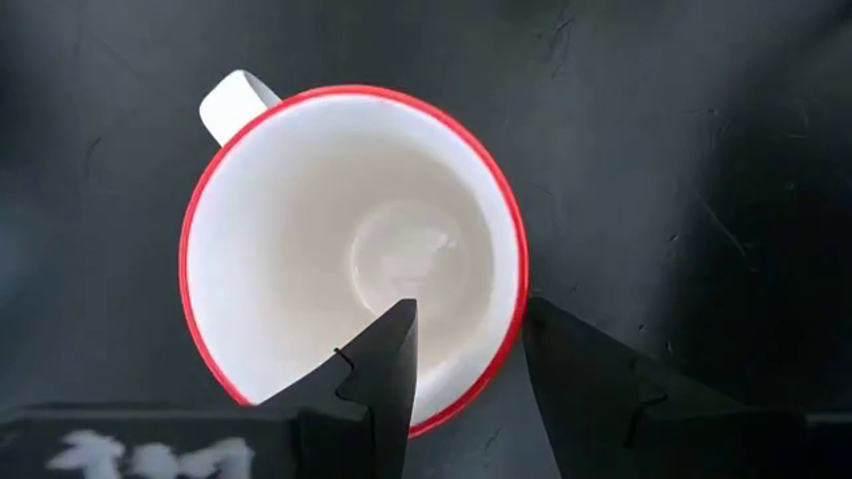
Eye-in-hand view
How much space is there between your fingertips and the white mug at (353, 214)?
=> around 0.061m
